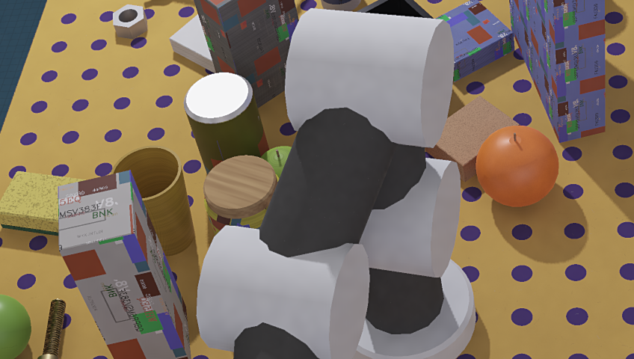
**Question:** Estimate how far the sponge seen at (32, 203) lies from the cup seen at (169, 203) in the physical scene. In metres, please.
**Answer:** The direct distance between the cup seen at (169, 203) and the sponge seen at (32, 203) works out to 0.20 metres.

**Question:** Length of the straight line joining the nut seen at (130, 22) and the bolt seen at (54, 330)? In metres, please.
**Answer:** The Euclidean distance from the nut seen at (130, 22) to the bolt seen at (54, 330) measures 0.46 metres.

**Question:** nearer the camera? the nut seen at (130, 22) or the bolt seen at (54, 330)
**Answer:** Between the nut seen at (130, 22) and the bolt seen at (54, 330), the lens is nearest to the bolt.

